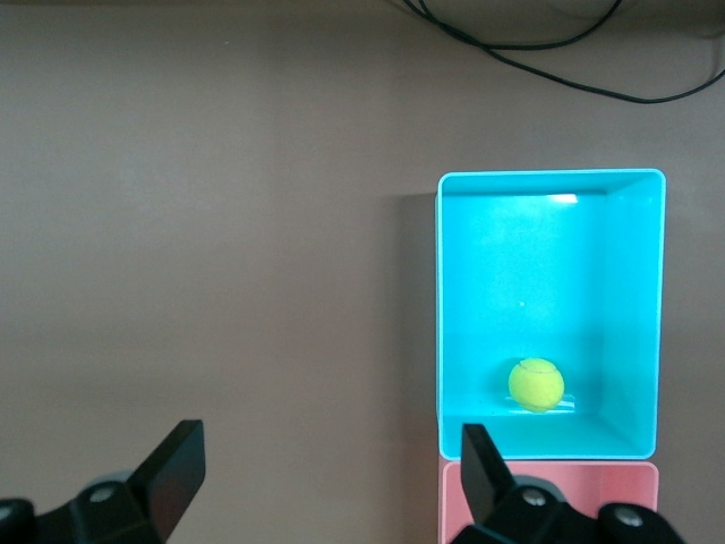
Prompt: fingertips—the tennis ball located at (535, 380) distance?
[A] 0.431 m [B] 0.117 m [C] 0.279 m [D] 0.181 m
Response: [A] 0.431 m

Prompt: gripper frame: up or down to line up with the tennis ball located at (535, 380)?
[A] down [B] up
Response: [A] down

